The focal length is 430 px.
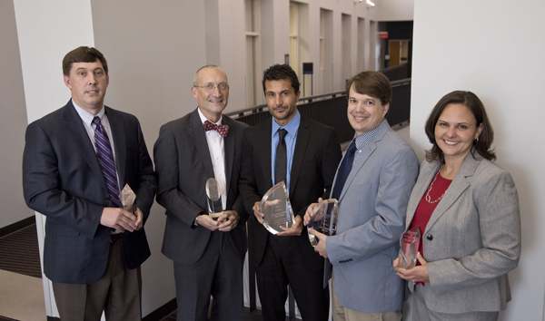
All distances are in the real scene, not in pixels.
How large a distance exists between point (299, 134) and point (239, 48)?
22.0 ft

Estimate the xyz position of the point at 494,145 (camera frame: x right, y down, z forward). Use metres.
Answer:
(1.09, -0.07, 2.14)

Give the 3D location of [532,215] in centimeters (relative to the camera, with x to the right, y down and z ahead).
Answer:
(127, 27, 212)

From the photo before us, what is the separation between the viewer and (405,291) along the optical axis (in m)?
2.17

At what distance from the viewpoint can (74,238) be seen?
2.36 m

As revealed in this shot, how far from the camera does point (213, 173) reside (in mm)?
2631

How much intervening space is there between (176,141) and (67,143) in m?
0.59

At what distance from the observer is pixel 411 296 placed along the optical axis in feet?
7.49

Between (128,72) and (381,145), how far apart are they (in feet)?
6.73

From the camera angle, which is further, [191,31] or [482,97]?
[191,31]

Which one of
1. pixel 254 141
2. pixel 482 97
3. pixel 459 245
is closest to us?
pixel 459 245

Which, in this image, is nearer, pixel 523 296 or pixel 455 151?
pixel 455 151

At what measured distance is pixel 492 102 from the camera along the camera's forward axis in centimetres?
211

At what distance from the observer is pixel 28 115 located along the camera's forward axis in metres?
3.27

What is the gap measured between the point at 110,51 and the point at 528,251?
2.83 meters

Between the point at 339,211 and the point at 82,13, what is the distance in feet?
7.09

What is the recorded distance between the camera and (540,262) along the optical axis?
2131mm

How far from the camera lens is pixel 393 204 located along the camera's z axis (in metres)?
1.94

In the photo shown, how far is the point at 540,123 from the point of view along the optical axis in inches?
80.3

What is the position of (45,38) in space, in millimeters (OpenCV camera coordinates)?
(-1589, -857, 3049)

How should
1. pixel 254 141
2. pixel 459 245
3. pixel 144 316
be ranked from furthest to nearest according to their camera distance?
pixel 144 316, pixel 254 141, pixel 459 245

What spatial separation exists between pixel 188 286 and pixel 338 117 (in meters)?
7.14

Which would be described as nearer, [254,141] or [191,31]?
[254,141]
